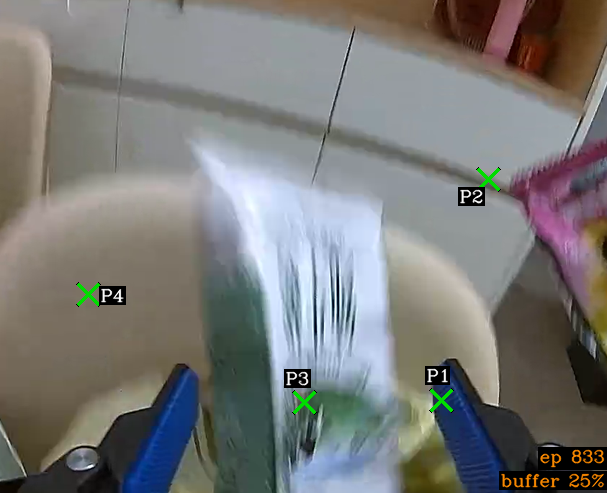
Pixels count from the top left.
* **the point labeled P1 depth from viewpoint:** 10.3cm
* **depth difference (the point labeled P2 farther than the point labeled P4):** 49.4cm
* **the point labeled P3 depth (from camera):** 10.3cm
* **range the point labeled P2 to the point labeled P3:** 71.5cm
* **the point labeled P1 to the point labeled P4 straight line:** 20.0cm
